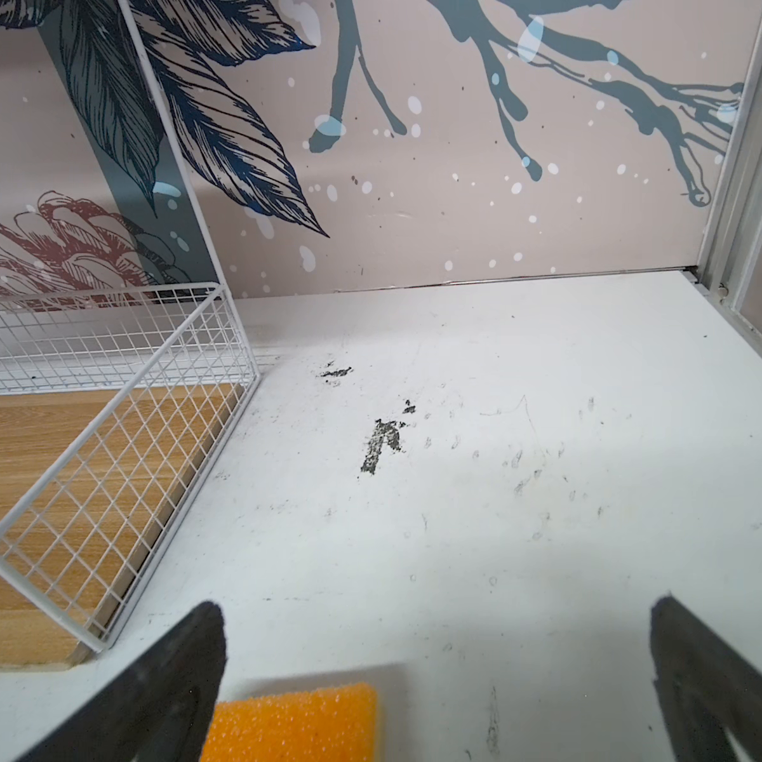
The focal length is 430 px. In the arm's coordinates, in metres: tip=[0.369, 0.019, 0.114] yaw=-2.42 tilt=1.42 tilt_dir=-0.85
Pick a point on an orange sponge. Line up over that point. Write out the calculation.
Orange sponge: pixel (294, 722)
Spot straight below the gripper: below the picture
Error right in the picture ≈ -0.055 m
Error up in the picture ≈ 0.014 m
Picture right, in the arm's axes = (cos(yaw), sin(yaw)) = (cos(-2.42), sin(-2.42)) = (-0.751, -0.661)
Picture up, in the arm's axes = (-sin(yaw), cos(yaw)) = (0.661, -0.751)
Move = error right × picture right + error up × picture up = -0.055 × (-0.751, -0.661) + 0.014 × (0.661, -0.751) = (0.051, 0.026) m
New position = tip + move = (0.369, 0.019) + (0.051, 0.026) = (0.420, 0.045) m
Distance to move = √(0.051² + 0.026²) = 0.057 m
Lined up before moving (within 0.02 m)? 0.057 ≥ 0.02, so no
